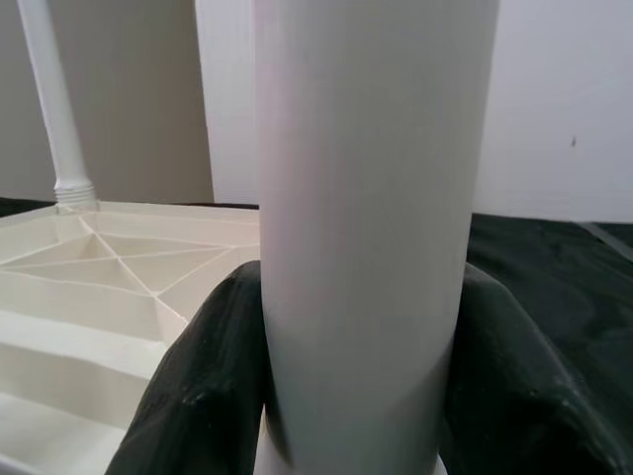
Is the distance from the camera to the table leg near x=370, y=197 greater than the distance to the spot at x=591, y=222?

no

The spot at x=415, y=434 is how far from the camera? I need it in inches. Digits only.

2.7

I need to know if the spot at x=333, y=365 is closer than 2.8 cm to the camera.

no

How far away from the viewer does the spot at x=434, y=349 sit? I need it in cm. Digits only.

6.4

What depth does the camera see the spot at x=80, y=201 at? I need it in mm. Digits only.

493

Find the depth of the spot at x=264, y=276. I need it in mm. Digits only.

68

